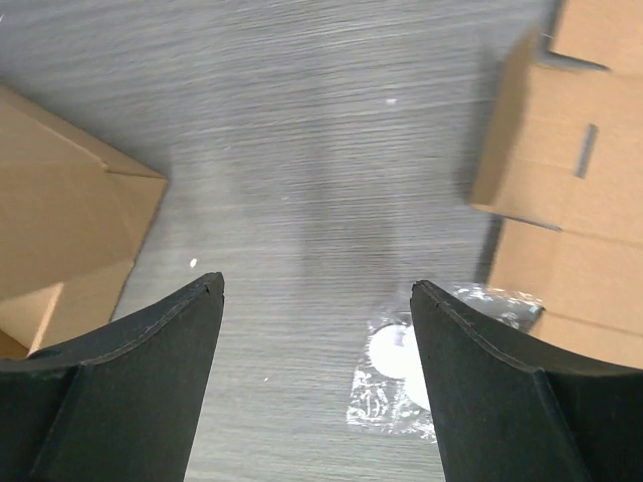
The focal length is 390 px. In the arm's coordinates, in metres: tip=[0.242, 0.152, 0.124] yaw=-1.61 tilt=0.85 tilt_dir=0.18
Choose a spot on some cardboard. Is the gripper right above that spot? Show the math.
Cardboard: pixel (78, 203)
Spot straight below the gripper: (358, 261)
Gap right in the picture ≈ -0.133 m
Gap up in the picture ≈ 0.034 m
Picture right, in the arm's axes = (cos(yaw), sin(yaw)) = (cos(-1.61), sin(-1.61)) = (-0.039, -0.999)
Picture up, in the arm's axes = (-sin(yaw), cos(yaw)) = (0.999, -0.039)
Move = gap right · picture right + gap up · picture up = -0.133 · (-0.039, -0.999) + 0.034 · (0.999, -0.039) = (0.039, 0.132) m
Goal = tip + move = (0.242, 0.152) + (0.039, 0.132) = (0.281, 0.284) m
Distance to move = √(0.039² + 0.132²) = 0.138 m
Lined up (within 0.02 m)? 0.138 ≥ 0.02, so no
